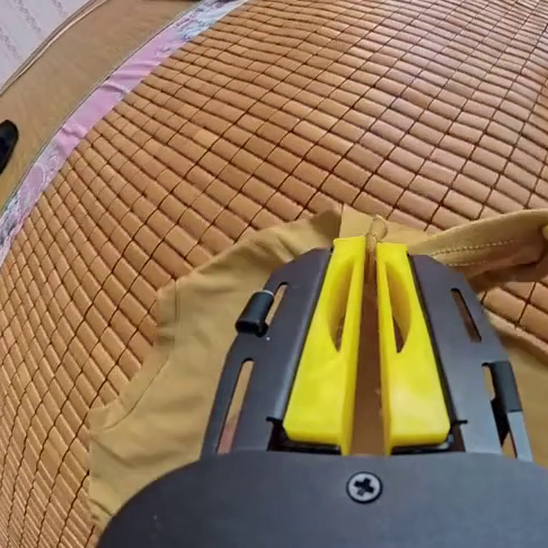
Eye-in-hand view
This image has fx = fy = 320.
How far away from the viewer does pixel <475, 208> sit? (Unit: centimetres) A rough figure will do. 30
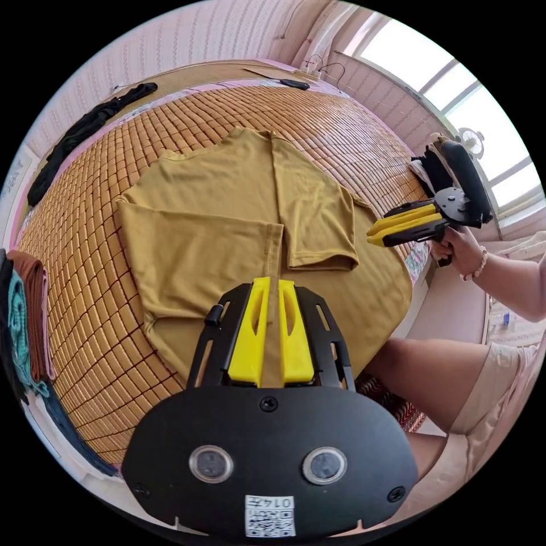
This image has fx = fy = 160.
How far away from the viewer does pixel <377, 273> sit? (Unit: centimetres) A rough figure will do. 33
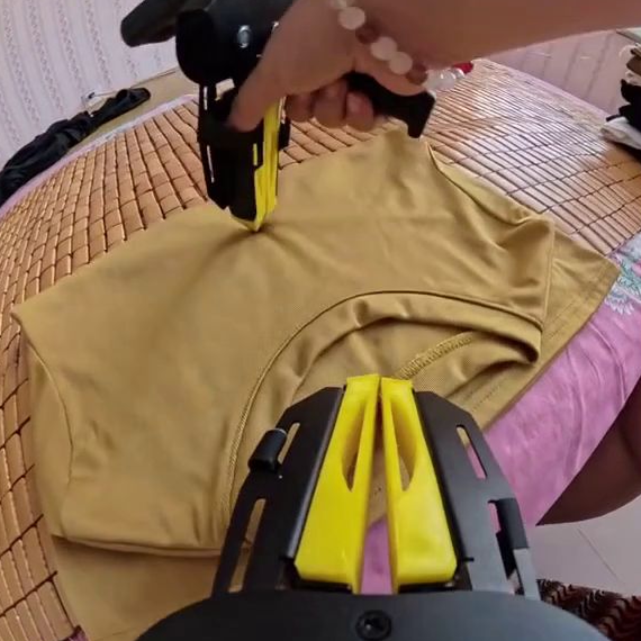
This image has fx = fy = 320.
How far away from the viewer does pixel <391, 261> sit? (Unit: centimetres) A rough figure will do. 27
